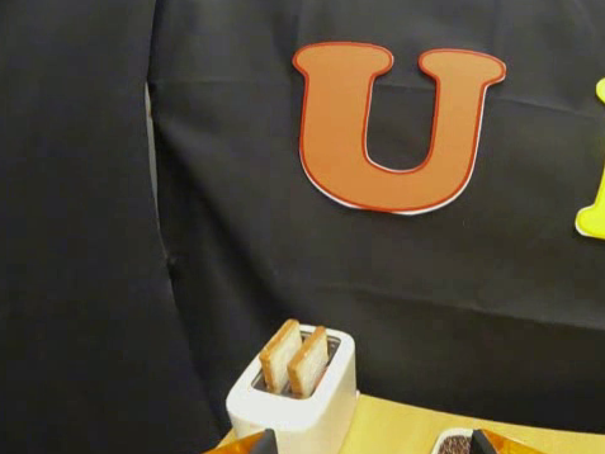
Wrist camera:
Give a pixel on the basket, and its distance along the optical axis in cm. not in the image
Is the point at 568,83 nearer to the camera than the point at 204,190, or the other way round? the point at 568,83
